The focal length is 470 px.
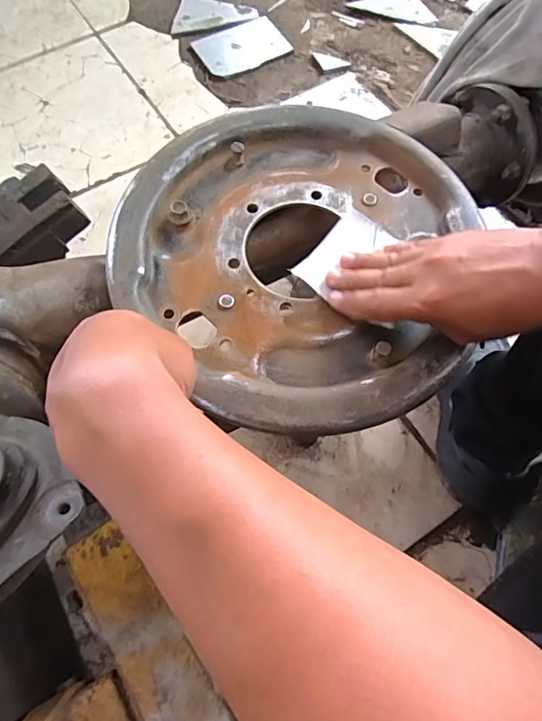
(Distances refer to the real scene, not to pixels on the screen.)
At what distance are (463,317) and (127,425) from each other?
223 mm

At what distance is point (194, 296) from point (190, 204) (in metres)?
0.091

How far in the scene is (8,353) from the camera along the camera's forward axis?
1.173 feet

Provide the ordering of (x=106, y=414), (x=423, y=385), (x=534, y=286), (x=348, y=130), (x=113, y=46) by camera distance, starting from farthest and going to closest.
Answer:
(x=113, y=46) → (x=348, y=130) → (x=423, y=385) → (x=534, y=286) → (x=106, y=414)

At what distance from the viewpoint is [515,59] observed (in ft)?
1.520

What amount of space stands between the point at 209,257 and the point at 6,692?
42.5 centimetres

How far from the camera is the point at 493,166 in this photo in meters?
0.477

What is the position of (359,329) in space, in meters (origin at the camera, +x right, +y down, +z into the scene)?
(0.068, -0.024, 0.361)

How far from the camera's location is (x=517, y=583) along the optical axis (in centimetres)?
42.0

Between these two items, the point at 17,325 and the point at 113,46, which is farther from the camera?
the point at 113,46

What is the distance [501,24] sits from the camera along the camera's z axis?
0.477 metres

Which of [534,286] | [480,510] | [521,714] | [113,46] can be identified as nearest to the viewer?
[521,714]

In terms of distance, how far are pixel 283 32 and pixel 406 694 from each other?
1232mm

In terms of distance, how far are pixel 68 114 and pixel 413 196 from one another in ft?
2.666

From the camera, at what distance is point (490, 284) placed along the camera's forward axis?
28.8cm

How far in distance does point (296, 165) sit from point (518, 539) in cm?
50.6

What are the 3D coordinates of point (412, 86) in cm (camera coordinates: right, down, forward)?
(29.4, -56.8, 98.4)

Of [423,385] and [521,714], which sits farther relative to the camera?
[423,385]

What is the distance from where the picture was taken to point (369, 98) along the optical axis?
0.966 meters

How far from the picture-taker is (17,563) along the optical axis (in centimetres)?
24.5

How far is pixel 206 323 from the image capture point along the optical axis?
14.10 inches

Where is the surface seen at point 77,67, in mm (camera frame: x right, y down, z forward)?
(-399, -604, 982)

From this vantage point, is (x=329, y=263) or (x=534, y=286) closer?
(x=534, y=286)
